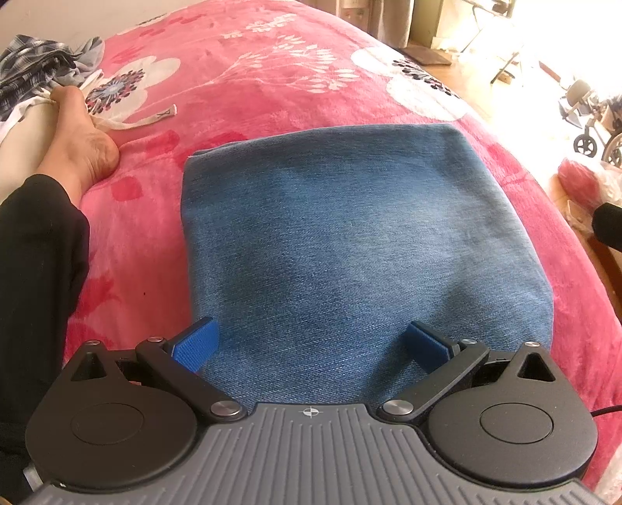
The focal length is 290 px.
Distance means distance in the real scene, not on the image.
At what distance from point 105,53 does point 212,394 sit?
0.845 m

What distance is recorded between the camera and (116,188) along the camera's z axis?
238 mm

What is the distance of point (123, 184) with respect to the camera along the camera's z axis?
0.239m

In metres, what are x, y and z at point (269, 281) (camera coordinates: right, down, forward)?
(-0.022, 0.014, 0.146)

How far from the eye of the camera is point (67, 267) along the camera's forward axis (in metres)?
0.159

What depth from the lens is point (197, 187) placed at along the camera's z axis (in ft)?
0.567

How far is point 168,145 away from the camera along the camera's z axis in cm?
26.1

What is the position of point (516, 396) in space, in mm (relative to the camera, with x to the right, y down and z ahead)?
(54, 38, 55)

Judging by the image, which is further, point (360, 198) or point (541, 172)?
point (541, 172)

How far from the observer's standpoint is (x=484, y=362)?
0.081 meters

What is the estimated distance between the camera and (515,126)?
43.83 inches

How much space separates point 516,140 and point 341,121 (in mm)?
1311

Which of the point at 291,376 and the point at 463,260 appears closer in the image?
the point at 291,376

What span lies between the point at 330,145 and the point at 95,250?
0.215 meters

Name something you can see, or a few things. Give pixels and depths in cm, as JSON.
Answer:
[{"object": "folded denim garment", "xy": [350, 249], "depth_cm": 15.4}, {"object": "pink floral blanket", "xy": [249, 78], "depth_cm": 30.8}]

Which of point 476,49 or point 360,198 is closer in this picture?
point 360,198

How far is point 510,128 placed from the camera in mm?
1098

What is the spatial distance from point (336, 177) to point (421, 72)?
0.923ft
